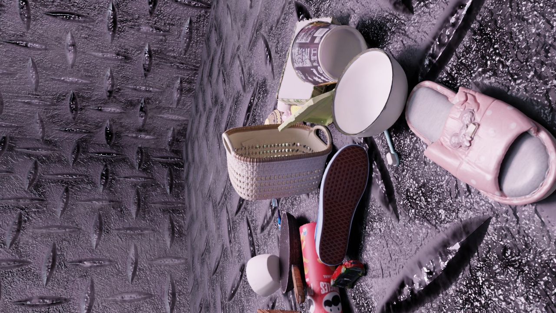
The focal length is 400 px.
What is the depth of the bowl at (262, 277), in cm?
110.8
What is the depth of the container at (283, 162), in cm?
93.7
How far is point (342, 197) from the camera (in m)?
0.762
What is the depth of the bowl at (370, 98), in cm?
69.3
